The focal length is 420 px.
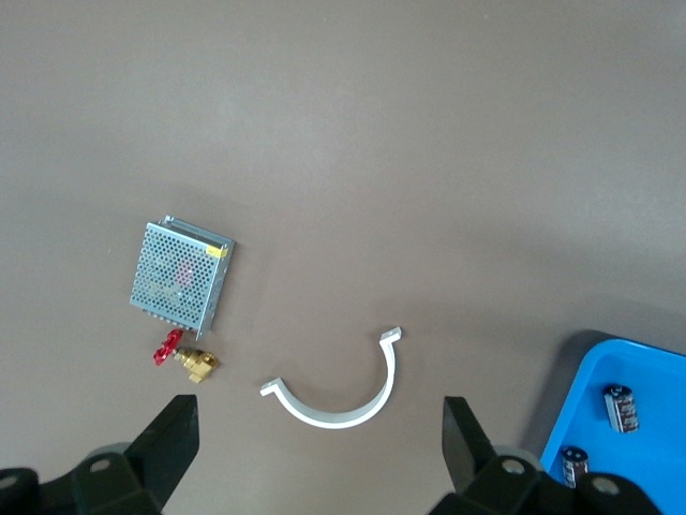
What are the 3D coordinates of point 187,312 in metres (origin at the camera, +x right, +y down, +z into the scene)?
(-0.199, 0.063, 0.518)

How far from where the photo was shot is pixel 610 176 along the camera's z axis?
45.7 cm

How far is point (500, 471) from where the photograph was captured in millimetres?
103

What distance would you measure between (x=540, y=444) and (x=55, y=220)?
27.76 inches

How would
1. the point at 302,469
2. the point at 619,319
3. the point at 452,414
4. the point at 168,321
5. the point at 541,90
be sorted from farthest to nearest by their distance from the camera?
1. the point at 302,469
2. the point at 168,321
3. the point at 619,319
4. the point at 541,90
5. the point at 452,414

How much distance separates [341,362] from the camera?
541 millimetres

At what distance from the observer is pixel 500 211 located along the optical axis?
48.0cm

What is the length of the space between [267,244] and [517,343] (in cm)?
33.2

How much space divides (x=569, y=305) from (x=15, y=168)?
73.1cm

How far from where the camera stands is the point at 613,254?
0.471 metres

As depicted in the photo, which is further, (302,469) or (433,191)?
(302,469)

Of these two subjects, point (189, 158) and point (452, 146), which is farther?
point (189, 158)

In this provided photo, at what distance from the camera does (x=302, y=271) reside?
20.66 inches

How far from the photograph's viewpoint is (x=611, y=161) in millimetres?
454

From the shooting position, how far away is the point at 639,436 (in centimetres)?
50.3

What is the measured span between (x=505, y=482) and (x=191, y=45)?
0.549 meters

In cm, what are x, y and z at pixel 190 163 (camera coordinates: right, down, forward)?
(-19.6, -12.3, 51.9)

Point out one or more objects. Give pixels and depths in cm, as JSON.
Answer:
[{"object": "box", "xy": [180, 273], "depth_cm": 51.0}]
